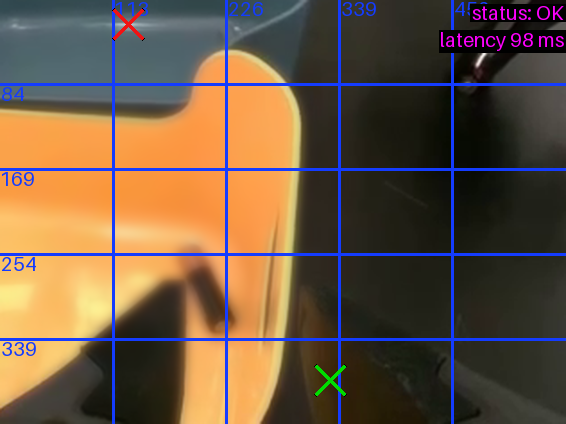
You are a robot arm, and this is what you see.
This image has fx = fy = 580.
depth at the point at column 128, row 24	484 mm
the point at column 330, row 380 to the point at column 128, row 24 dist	459 mm
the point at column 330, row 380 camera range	90 mm
